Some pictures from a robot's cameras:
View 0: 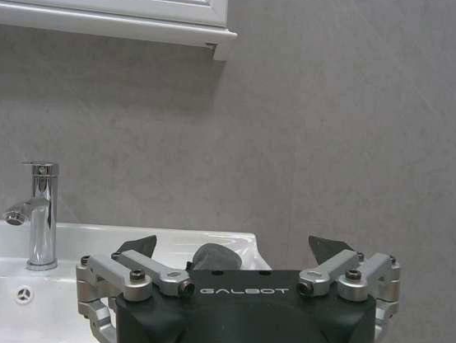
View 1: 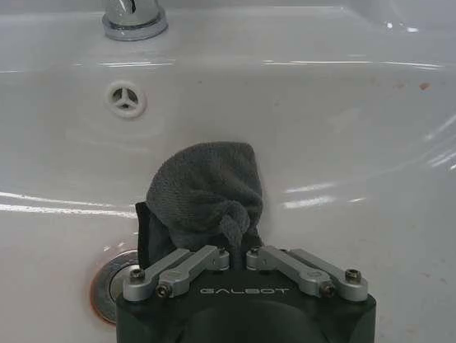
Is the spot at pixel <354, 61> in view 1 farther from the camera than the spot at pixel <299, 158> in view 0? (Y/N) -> N
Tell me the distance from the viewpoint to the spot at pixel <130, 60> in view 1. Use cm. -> 23.0 cm
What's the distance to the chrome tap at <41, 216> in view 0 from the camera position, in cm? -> 55.3 cm
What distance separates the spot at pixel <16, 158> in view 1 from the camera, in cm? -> 26.7 cm
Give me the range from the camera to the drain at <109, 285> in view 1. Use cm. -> 25.5 cm
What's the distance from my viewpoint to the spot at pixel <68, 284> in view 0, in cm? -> 52.8 cm
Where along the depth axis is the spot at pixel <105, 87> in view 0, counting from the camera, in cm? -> 64.7 cm
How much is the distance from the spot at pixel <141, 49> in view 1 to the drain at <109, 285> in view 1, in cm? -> 18.7 cm
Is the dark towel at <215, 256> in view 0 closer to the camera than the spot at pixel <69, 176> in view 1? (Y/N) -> N
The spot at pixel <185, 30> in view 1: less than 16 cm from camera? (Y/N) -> N
